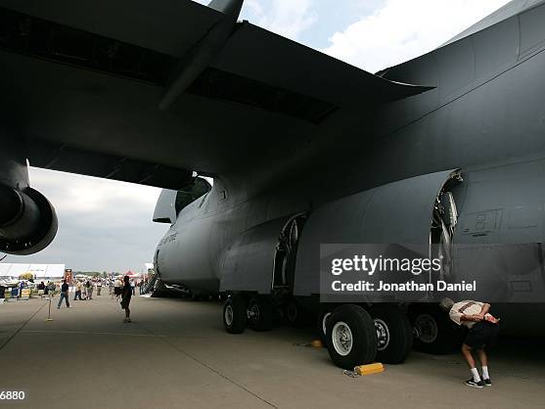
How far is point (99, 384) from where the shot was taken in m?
5.67

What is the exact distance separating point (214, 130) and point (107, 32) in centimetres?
417

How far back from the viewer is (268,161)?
37.4ft

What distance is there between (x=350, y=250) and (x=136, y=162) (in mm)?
8500

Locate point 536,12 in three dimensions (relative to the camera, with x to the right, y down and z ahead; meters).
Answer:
(3.99, -2.91, 6.35)

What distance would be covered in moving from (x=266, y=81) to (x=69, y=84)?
12.9 feet

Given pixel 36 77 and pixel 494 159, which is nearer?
pixel 494 159

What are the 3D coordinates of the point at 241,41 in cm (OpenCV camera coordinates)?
(-50, -262, 668)

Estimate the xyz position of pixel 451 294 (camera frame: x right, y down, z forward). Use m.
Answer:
(2.68, 1.34, 6.26)

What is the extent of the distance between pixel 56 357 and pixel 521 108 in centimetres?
894

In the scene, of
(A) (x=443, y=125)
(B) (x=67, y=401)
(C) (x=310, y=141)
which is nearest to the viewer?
(B) (x=67, y=401)

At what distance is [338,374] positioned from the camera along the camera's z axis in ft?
20.7

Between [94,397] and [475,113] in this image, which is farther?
[475,113]

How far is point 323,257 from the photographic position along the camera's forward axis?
7566 mm

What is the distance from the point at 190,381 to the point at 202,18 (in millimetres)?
5203

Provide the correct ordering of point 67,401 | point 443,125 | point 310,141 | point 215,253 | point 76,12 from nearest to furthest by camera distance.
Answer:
point 67,401, point 76,12, point 443,125, point 310,141, point 215,253

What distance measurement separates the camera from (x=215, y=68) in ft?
24.3

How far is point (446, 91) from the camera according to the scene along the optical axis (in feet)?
24.3

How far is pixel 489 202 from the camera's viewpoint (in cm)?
617

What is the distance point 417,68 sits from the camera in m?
7.91

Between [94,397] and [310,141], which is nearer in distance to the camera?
[94,397]

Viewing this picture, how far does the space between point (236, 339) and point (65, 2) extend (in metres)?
7.57

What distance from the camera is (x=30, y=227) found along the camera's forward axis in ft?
30.1
